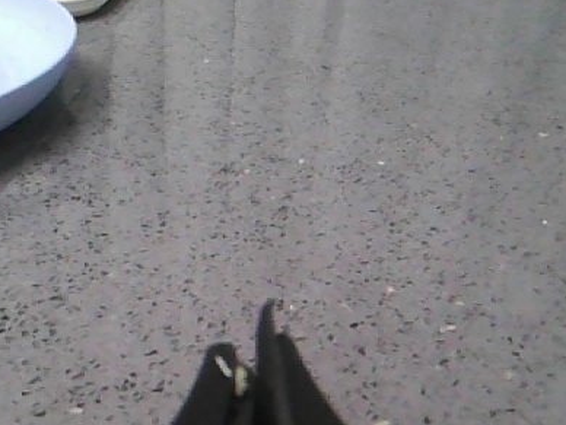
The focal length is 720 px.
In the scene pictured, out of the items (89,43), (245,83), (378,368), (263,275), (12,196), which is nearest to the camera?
(378,368)

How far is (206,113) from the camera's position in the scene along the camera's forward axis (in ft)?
1.126

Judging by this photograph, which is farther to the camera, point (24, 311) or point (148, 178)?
point (148, 178)

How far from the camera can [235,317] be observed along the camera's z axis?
0.221 metres

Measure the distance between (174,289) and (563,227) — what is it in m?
0.151

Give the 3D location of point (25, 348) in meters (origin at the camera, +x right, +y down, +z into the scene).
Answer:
(-0.074, 0.039, 0.203)

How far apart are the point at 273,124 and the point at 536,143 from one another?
4.78 inches

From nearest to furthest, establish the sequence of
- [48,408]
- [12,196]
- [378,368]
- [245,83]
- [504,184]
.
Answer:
1. [48,408]
2. [378,368]
3. [12,196]
4. [504,184]
5. [245,83]

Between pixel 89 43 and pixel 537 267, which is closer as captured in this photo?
pixel 537 267

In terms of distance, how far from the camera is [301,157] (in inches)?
12.32

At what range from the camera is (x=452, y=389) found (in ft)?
0.670

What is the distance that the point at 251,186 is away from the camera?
0.946ft

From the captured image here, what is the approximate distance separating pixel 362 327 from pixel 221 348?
0.385 feet

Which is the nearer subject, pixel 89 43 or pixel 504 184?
pixel 504 184

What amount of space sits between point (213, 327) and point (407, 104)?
19.6 cm

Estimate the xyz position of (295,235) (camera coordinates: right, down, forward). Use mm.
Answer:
(4, 8, 262)

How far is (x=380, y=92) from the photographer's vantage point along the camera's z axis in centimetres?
37.9

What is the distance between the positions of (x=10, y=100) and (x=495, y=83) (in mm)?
256

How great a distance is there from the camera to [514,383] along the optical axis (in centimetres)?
20.8

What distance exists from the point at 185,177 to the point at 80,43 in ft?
0.548

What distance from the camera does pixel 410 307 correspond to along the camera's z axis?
233mm

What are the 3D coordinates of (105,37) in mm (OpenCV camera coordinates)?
(-106, -104, 422)

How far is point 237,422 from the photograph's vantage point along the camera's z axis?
0.090 metres
